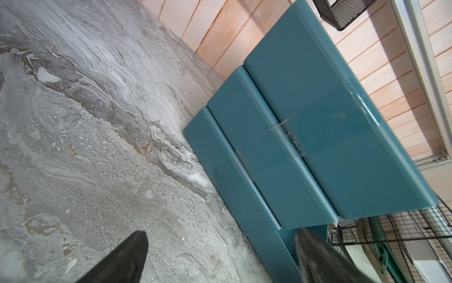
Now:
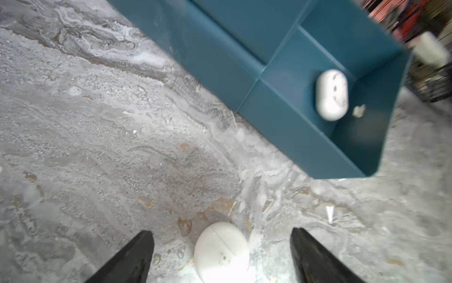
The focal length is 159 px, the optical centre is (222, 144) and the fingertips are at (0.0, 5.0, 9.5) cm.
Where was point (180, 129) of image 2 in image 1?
[211, 242]
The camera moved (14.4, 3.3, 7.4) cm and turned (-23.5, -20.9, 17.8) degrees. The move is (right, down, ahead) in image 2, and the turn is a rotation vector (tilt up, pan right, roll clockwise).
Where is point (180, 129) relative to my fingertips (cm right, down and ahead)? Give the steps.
Match in image 1: (211, 242)
Lens distortion: small
Corrected for the turn = (211, 242) rotated by (23.5, 20.9, -17.8) degrees = (287, 161)
Shift in x = 287 - 180 = 107 px
Pixels from centre = 287 - 222 = 65 px
Depth = (focal length * move right - pixels from centre * move ahead) / shift = (159 * 14.4 - 65 * 7.4) / 107 = (2289.6 - 481) / 107 = 1808.6 / 107 = 16.9 cm
Right of the camera = (x - centre x) * depth / focal length = (180 - 222) * 16.9 / 159 = -4.5 cm
Down from the camera = (y - centre y) * depth / focal length = (129 - 144) * 16.9 / 159 = -1.6 cm
From the fingertips = (right, down, depth) - fingertips = (-4.5, -1.6, 16.9) - (0.0, 5.0, 9.5) = (-4.5, -6.6, 7.4) cm
Would the fingertips close on that exact spot? no
